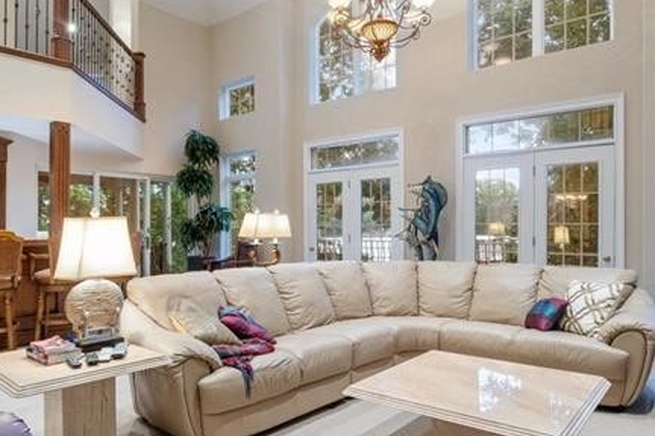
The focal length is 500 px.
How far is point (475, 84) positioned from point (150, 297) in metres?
4.89

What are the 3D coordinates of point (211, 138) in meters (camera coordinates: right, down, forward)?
(-2.03, -1.37, 8.73)

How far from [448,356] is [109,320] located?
204 centimetres

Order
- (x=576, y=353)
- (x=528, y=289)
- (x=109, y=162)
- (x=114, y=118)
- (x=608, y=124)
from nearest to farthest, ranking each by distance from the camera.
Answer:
(x=576, y=353), (x=528, y=289), (x=608, y=124), (x=114, y=118), (x=109, y=162)

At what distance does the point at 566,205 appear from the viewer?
230 inches

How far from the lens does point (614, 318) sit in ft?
11.7

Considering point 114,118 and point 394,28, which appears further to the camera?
point 114,118

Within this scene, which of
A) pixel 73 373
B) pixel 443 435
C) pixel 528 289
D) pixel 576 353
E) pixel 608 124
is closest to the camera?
pixel 73 373

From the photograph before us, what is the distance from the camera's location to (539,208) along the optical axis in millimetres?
5969

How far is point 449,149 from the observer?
658 centimetres

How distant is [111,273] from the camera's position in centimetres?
235

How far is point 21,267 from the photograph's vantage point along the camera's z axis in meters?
4.80

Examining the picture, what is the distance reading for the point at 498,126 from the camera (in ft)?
20.8

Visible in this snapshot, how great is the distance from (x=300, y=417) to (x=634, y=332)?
221cm

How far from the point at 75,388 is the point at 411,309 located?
3075mm

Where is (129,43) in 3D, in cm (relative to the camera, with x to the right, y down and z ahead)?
(-325, -285, 821)

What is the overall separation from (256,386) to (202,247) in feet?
19.2

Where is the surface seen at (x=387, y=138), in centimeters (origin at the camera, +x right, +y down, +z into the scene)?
(82, -110, 724)

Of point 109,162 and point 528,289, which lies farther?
point 109,162

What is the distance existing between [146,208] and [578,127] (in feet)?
20.9

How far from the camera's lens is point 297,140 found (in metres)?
8.14

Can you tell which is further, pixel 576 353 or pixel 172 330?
pixel 576 353

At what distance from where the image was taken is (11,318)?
4.42 m
